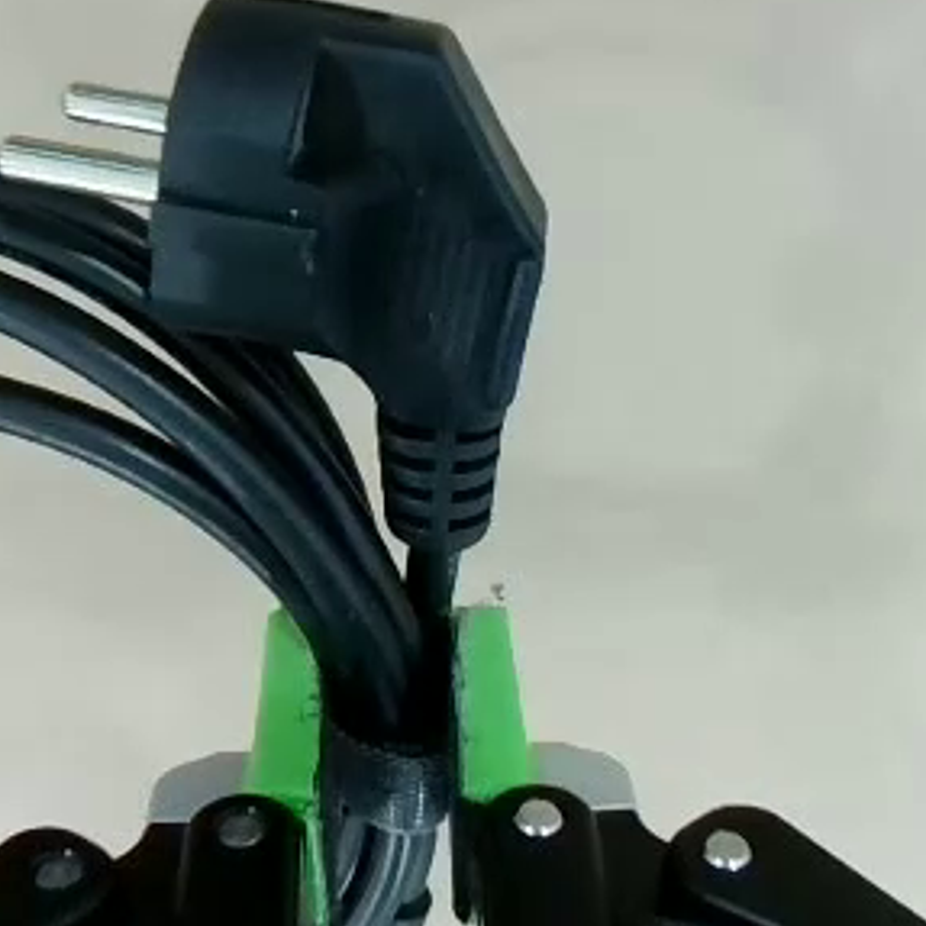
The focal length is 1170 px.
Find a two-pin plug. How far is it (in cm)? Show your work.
Location: (330, 191)
Opposite edges: (243, 338), (479, 81)
Size in the image = √((479 - 243)² + (338 - 81)²) = 349 px
Real size ≈ 3.4 cm
Distance from the camera = focal length × real size / size in the image = 1170 × 3.4 / 349 = 11.4 cm
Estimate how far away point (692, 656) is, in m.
0.291
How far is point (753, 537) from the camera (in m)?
0.277
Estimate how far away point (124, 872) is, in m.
0.102
